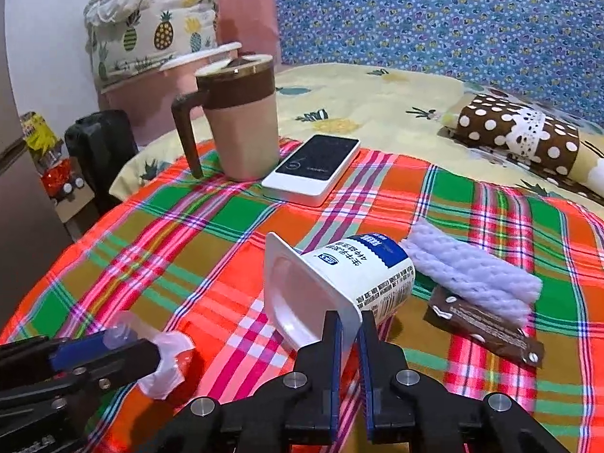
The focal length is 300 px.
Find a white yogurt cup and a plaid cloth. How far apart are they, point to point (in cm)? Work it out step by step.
White yogurt cup: at (349, 276), depth ≈ 13.3 cm
Plaid cloth: at (177, 256), depth ≈ 24.0 cm
Gap in the image plane ≈ 15.2 cm
Depth gap = 24.0 - 13.3 = 10.7 cm
Distance = √(gap in the image plane² + depth gap²) = √(15.2² + 10.7²) = 18.6 cm
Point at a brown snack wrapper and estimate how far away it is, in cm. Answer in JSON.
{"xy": [451, 314], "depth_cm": 19.2}
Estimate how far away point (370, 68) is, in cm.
110.0
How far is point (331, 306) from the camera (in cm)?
12.8
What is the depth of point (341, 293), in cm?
11.3
